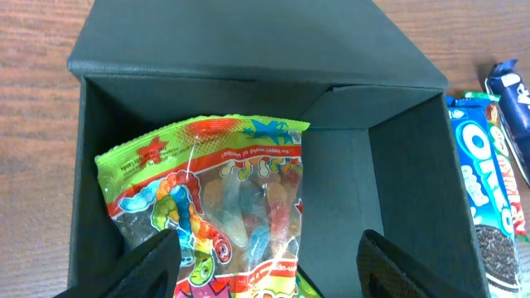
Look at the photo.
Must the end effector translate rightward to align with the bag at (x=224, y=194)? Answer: no
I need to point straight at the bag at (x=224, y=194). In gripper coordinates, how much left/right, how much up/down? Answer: 0.026 meters left / 0.026 meters down
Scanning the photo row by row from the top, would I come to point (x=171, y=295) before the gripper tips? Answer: no
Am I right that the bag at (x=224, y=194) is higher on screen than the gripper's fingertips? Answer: yes
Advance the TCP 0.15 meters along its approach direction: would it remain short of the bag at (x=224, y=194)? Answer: no
